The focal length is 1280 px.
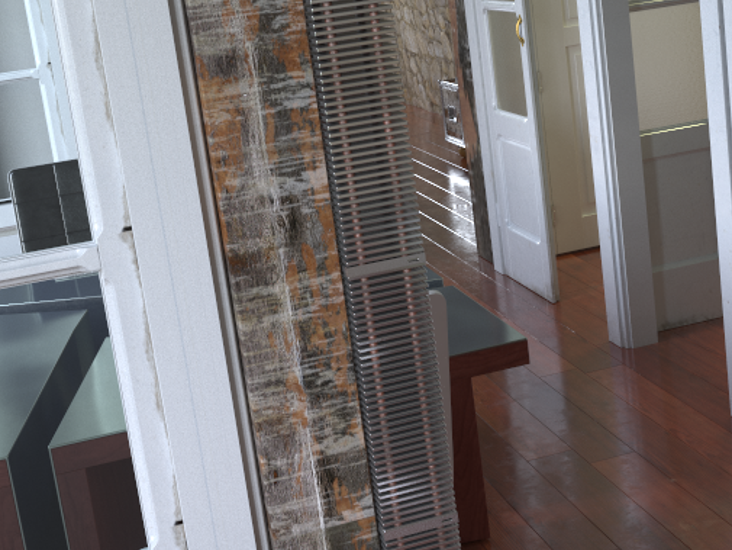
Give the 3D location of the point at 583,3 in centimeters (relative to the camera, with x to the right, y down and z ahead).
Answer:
(72, -90, 420)

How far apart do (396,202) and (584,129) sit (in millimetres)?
3967

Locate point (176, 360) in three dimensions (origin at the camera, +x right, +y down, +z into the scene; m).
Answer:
(-0.26, 0.12, 1.77)

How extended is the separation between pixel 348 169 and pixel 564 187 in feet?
13.1

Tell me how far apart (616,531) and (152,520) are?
1.70 m

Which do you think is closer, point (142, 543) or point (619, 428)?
point (142, 543)

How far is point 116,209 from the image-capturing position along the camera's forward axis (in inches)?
67.5

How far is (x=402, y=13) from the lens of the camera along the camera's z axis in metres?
10.5

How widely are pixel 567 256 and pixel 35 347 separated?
164 inches

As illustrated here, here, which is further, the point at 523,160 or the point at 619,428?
the point at 523,160

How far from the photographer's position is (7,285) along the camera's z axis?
1711 millimetres

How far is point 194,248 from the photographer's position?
1745 millimetres

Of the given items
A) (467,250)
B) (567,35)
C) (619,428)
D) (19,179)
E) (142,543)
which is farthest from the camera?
(467,250)

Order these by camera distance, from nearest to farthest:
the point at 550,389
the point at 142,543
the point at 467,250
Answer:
the point at 142,543, the point at 550,389, the point at 467,250

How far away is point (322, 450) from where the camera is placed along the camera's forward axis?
6.06 ft

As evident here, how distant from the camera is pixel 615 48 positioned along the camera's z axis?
4.19 meters

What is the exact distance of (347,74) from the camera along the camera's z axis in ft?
5.65

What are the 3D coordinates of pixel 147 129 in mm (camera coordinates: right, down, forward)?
(-287, -191, 1691)

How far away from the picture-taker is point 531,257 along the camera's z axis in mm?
5186

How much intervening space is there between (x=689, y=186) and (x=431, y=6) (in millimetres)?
5561

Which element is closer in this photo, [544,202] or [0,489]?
[0,489]

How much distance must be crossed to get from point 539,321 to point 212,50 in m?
3.34

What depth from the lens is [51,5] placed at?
1.65 m
